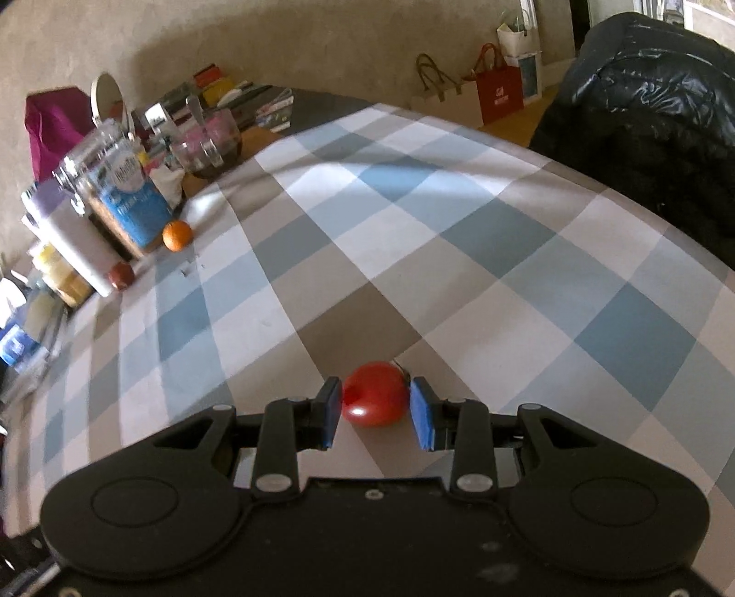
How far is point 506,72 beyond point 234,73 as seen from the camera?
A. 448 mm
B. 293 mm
A
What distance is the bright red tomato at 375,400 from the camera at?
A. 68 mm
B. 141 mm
B
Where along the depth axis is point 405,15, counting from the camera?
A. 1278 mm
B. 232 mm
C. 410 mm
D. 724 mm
A
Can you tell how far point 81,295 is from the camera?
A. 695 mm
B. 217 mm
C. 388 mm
C
